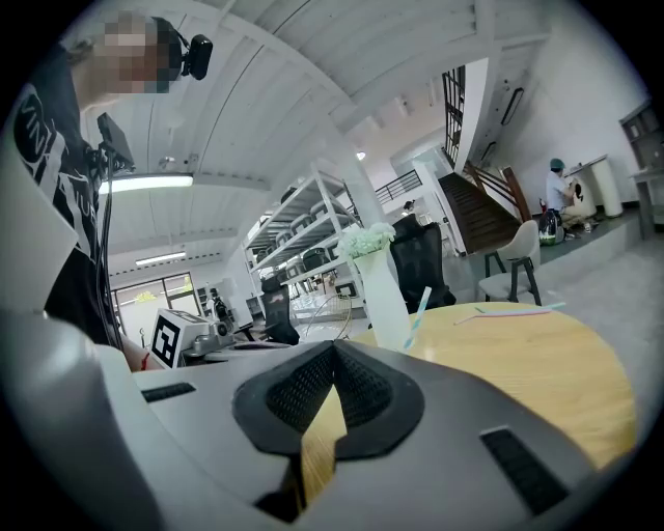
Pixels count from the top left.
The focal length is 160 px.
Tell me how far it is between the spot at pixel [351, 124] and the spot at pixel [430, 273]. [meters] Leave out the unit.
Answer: 2.04
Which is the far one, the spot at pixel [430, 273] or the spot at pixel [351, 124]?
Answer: spot at pixel [351, 124]
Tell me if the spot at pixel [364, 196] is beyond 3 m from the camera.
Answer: no
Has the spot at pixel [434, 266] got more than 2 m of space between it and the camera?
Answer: no
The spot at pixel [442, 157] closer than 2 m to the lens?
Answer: no
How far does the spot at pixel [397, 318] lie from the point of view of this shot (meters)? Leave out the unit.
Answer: 0.32
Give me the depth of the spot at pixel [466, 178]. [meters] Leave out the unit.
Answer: 3.77
